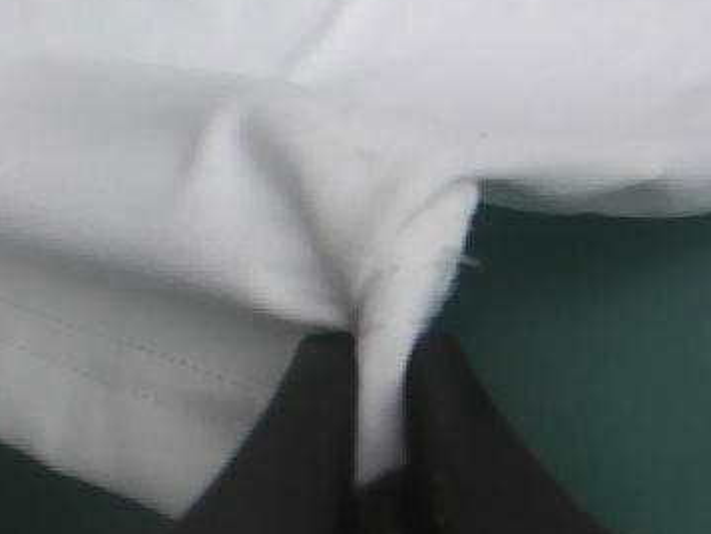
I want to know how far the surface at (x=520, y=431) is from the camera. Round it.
23 centimetres
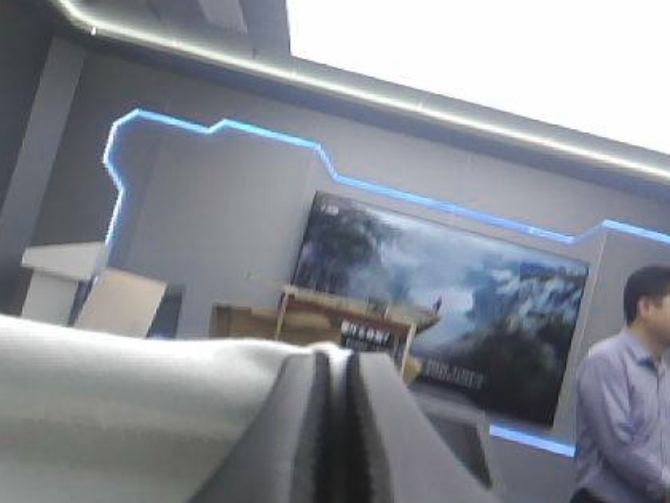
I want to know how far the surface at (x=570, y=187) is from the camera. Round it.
566 centimetres
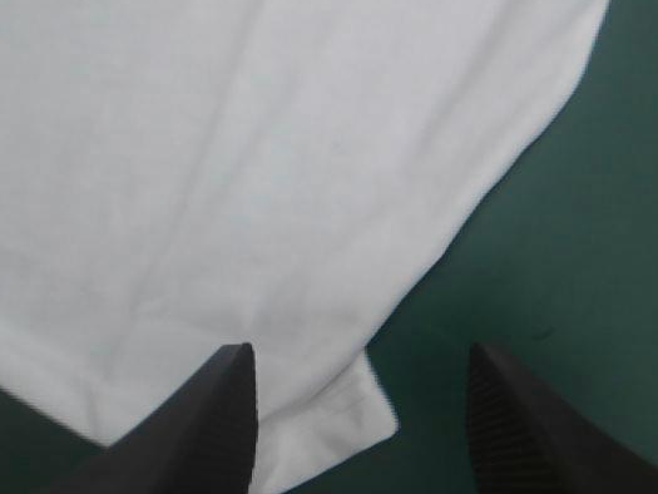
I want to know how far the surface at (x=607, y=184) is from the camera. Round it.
21 centimetres
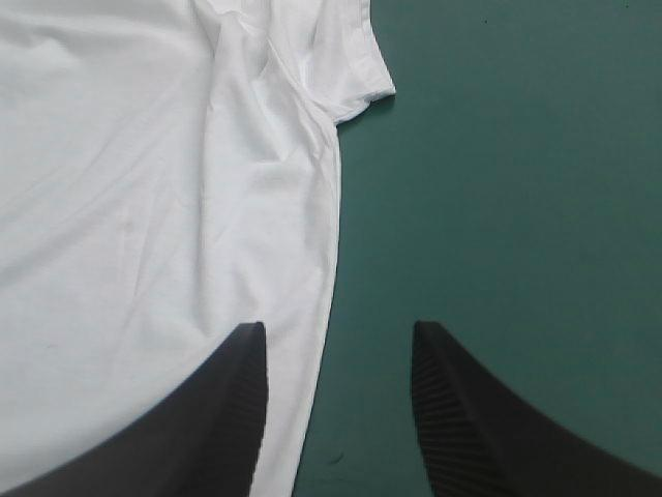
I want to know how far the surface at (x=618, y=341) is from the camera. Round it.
31 centimetres
